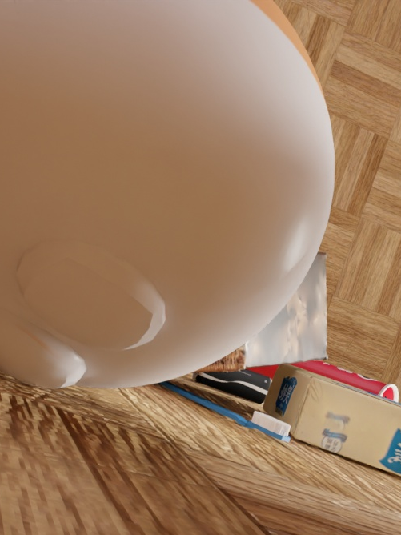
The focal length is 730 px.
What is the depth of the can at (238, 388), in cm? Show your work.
Edge pixels: (197, 372), (265, 397)
Real size ≈ 7.8 cm
Size in pixels = √((265 − 197)² + (397 − 372)²) = 72 px
Distance = focal length × real size ÷ size in pixels = 730 × 7.8 ÷ 72 = 79.1 cm
